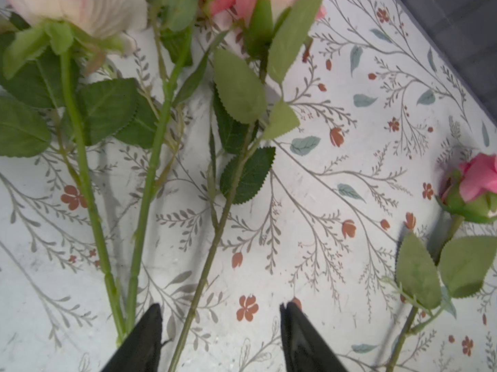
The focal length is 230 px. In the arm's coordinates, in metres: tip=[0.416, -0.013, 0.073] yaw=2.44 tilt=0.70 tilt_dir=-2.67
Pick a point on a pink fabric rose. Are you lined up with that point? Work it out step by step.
Pink fabric rose: at (214, 242)
Where the gripper would land, going straight down: (193, 287)
Offset right in the picture: about 0.013 m
Offset up in the picture: about 0.025 m
Picture right, in the arm's axes = (cos(yaw), sin(yaw)) = (cos(2.44), sin(2.44)) = (-0.764, 0.645)
Picture up, in the arm's axes = (-sin(yaw), cos(yaw)) = (-0.645, -0.764)
Move = offset right * picture right + offset up * picture up = 0.013 * (-0.764, 0.645) + 0.025 * (-0.645, -0.764) = (-0.026, -0.011) m
Target = tip + move = (0.416, -0.013) + (-0.026, -0.011) = (0.390, -0.024) m
Length of the move = sqrt((-0.026)^2 + (-0.011)^2) = 0.028 m
Lined up (within 0.02 m)? 0.028 >= 0.02, so no
